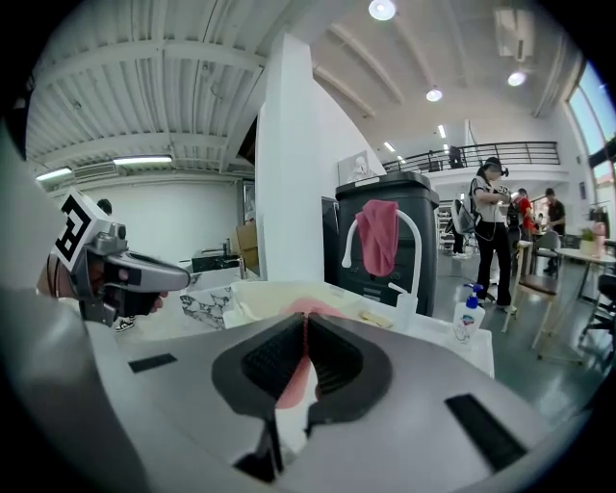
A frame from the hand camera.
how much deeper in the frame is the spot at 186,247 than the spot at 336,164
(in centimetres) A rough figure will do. 82 cm
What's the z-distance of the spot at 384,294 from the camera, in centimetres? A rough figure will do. 67 cm
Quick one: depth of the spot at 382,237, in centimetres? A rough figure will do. 34 cm
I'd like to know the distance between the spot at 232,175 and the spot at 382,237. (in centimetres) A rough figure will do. 401 cm
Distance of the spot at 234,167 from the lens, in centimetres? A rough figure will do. 300 cm
